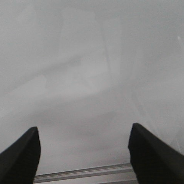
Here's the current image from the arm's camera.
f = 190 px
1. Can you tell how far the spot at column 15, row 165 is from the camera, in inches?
3 inches.
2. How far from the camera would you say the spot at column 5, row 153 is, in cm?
8 centimeters.
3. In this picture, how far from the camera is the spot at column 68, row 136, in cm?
26 centimeters.
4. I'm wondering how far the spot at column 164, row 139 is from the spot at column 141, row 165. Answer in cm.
16 centimeters.
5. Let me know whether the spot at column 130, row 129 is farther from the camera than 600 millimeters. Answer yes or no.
No.
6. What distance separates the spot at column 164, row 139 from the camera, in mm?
240 millimeters.
